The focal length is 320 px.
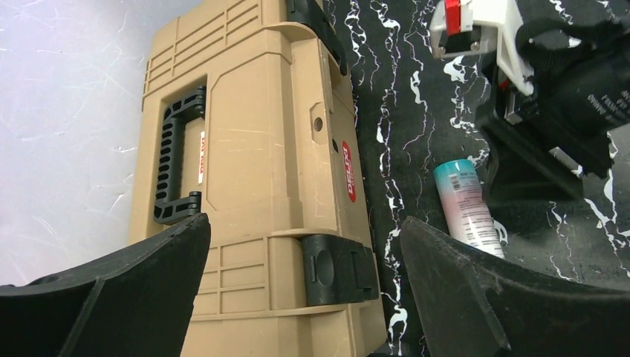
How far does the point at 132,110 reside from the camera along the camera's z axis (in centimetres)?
40.8

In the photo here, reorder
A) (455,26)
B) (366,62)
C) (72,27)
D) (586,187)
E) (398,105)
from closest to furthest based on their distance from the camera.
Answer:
(455,26), (586,187), (72,27), (398,105), (366,62)

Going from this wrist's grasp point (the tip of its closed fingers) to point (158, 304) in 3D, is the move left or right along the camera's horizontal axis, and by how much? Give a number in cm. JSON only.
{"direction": "left", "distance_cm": 4.4}

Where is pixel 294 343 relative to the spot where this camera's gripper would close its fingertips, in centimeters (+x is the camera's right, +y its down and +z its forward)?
(-0.8, 9.2, 6.6)

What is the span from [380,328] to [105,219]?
33.1 cm

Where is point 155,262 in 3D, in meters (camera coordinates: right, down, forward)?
(-0.046, 0.024, 0.096)

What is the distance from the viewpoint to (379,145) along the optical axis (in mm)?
454

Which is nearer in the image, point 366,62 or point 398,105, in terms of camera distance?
point 398,105

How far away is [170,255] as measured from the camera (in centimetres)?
10.6

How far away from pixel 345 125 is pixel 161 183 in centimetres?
23.5

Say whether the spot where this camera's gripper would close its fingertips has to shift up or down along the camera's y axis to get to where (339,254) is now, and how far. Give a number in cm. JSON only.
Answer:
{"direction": "down", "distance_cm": 3.8}

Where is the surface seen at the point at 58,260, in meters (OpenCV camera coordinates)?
(-0.245, 0.077, 0.309)

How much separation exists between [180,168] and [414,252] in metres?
0.276

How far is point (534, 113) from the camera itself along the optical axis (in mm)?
200

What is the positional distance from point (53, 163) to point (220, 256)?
0.216 metres

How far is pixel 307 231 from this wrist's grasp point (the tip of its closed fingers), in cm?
8.7

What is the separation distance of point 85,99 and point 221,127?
18.9cm

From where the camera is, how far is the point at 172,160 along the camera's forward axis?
1.080 feet

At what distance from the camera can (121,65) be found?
403 mm

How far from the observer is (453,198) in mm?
347

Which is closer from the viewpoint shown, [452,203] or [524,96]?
[524,96]

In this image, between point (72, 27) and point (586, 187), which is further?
point (72, 27)

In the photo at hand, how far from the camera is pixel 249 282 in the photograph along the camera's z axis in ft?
0.775

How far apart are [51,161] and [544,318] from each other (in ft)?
1.329

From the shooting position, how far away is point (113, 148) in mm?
379

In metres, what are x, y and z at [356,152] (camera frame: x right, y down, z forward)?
(0.064, -0.039, 0.439)

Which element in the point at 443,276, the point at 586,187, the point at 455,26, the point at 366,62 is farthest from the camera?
the point at 366,62
